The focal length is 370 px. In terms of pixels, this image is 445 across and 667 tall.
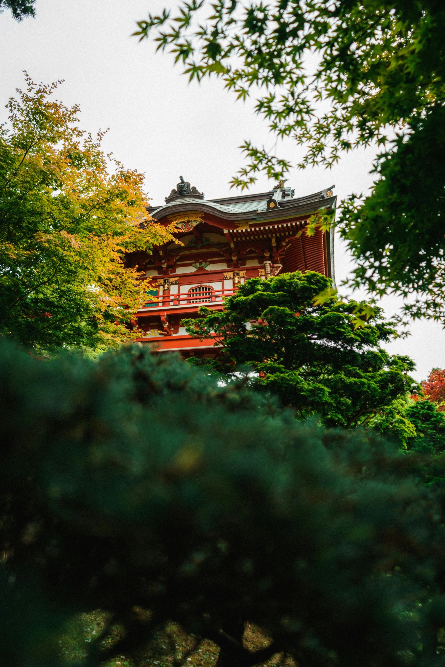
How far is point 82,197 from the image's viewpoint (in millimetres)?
6461

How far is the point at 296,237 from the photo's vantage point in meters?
8.91

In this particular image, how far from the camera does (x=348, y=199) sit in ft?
9.19

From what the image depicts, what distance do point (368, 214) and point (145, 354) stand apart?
1556 mm

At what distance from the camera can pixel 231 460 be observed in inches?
30.4

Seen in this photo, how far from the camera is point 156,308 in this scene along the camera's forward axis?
11117mm

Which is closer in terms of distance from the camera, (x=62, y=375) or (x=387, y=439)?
(x=62, y=375)

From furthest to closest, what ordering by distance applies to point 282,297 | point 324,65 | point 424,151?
point 282,297 > point 324,65 > point 424,151

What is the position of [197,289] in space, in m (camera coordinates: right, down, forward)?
(-0.80, -1.44, 11.95)

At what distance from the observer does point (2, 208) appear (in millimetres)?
5574

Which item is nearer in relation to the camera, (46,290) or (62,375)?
(62,375)

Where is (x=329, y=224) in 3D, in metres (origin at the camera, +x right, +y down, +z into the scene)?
(0.85, -0.87, 2.93)

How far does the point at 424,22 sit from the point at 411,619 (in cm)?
243

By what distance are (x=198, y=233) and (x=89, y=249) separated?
253 inches

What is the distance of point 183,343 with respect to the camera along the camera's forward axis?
429 inches

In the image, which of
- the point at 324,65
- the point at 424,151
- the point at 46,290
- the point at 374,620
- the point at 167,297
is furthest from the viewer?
the point at 167,297

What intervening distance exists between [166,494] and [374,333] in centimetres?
619

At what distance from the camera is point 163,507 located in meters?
0.71

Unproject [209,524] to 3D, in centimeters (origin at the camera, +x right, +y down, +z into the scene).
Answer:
(-3, 39, 75)

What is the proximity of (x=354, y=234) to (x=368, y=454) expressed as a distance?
4.42 ft

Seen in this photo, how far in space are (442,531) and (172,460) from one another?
3.03 feet

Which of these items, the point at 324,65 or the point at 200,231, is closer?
the point at 324,65

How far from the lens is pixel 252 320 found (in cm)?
750
